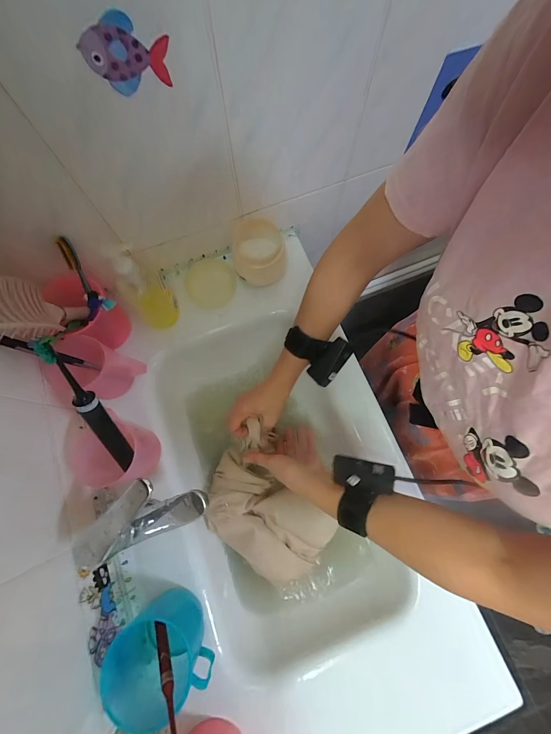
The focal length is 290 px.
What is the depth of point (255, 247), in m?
0.491
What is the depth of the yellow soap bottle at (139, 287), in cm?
46.6
